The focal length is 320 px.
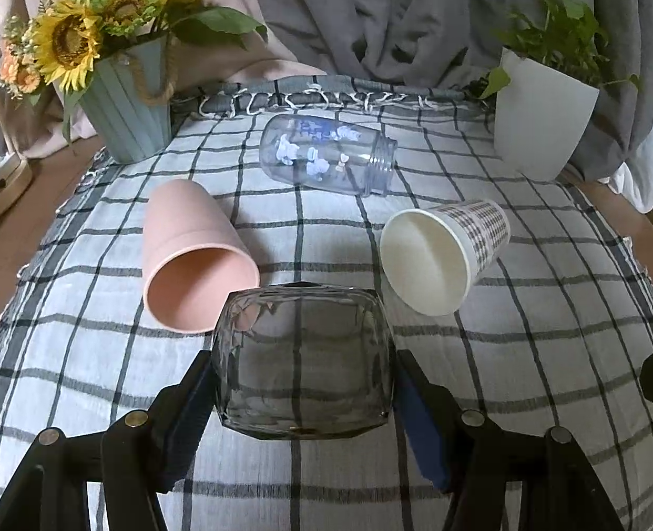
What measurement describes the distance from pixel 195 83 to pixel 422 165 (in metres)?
0.38

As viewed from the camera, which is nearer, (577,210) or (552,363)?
(552,363)

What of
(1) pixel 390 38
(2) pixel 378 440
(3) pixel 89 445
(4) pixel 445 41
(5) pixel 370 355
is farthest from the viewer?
(1) pixel 390 38

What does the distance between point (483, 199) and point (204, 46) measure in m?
0.45

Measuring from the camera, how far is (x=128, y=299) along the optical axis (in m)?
0.22

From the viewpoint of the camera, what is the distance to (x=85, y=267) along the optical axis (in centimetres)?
23.8

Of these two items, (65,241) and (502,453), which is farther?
(65,241)

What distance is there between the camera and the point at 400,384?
10.2 cm

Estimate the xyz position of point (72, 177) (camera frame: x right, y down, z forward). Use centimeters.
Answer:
(-38.8, -14.0, 37.2)

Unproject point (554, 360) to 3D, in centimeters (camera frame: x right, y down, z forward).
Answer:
(17.2, 6.9, 18.9)

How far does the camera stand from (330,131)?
0.873ft

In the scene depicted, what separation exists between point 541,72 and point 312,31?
0.36 metres

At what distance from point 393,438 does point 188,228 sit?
169 mm

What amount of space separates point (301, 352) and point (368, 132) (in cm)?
23.2

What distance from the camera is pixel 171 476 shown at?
6.2 centimetres

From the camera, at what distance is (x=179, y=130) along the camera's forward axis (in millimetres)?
427

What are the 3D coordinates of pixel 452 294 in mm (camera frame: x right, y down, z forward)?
(78, 18, 190)

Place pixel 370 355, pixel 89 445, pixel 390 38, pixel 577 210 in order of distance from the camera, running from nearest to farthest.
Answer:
pixel 89 445 < pixel 370 355 < pixel 577 210 < pixel 390 38

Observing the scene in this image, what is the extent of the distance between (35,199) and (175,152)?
0.845ft

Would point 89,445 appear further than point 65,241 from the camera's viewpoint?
No

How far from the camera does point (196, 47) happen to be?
0.39m

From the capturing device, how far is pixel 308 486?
143 mm

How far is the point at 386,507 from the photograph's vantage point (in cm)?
13.4
